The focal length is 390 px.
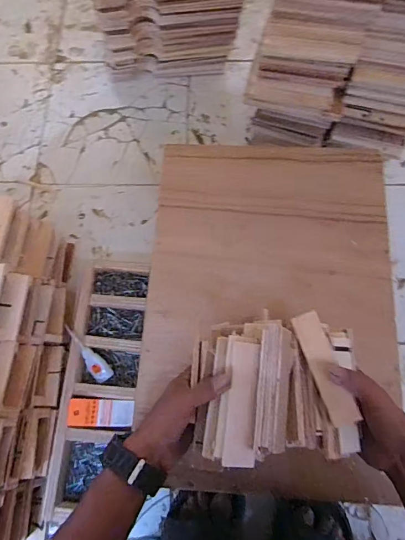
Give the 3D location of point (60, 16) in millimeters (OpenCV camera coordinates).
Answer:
(-325, -581, 890)

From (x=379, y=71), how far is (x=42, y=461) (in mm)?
756

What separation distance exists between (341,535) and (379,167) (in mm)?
545

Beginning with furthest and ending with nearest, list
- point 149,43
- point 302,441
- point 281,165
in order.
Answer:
point 149,43, point 281,165, point 302,441

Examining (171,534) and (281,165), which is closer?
(171,534)

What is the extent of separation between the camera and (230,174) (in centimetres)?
63.1

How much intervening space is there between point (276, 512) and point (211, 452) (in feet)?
0.898

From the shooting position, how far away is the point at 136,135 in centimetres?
80.1

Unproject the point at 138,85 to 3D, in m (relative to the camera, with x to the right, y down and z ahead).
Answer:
(-0.137, -0.396, 0.833)

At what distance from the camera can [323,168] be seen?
2.066ft

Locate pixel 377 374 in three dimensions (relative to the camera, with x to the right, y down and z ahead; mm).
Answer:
(231, 139, 514)

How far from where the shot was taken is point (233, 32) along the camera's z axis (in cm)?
72.7

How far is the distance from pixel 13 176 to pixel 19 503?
0.582m

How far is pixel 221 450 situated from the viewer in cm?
38.3

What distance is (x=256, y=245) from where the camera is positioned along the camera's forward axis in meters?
0.596

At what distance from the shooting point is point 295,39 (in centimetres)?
52.4

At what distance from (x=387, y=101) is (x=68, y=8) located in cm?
74.5

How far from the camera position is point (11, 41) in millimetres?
879

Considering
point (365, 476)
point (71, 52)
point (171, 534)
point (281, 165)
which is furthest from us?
point (71, 52)

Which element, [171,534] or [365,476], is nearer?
[365,476]

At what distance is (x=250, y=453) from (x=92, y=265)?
425 millimetres

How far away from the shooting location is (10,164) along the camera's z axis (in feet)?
2.592

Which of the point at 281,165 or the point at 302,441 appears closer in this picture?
the point at 302,441
